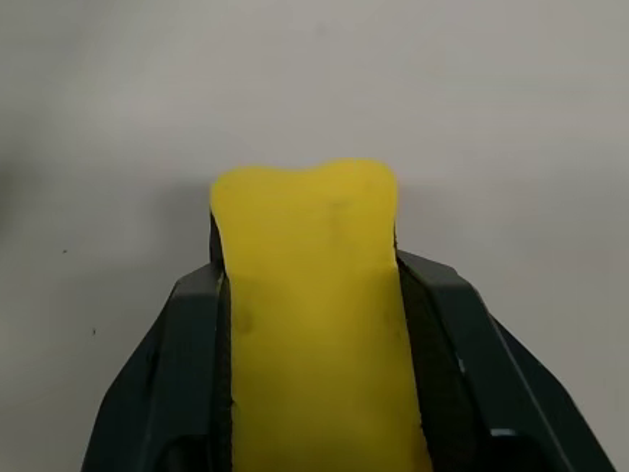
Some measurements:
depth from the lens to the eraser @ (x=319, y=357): 8 cm
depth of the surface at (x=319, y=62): 13 cm
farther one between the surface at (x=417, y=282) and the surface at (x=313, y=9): the surface at (x=313, y=9)
